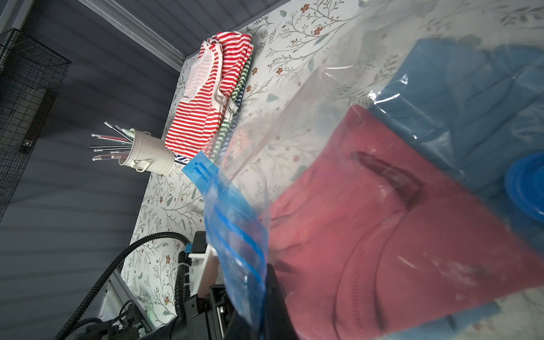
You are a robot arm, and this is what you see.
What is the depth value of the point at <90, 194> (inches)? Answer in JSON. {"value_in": 22.5}
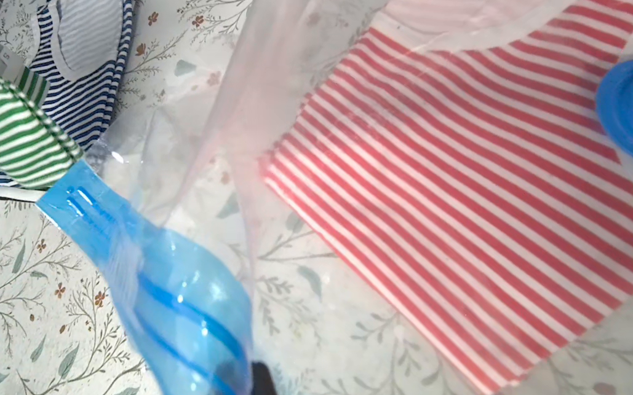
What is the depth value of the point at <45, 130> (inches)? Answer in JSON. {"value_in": 10.8}
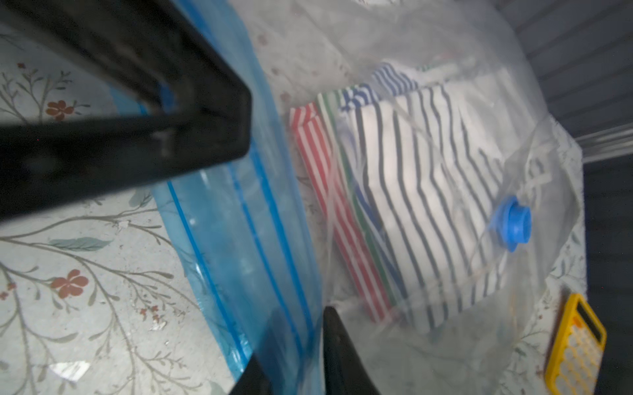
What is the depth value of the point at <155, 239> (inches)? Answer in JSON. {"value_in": 6.0}
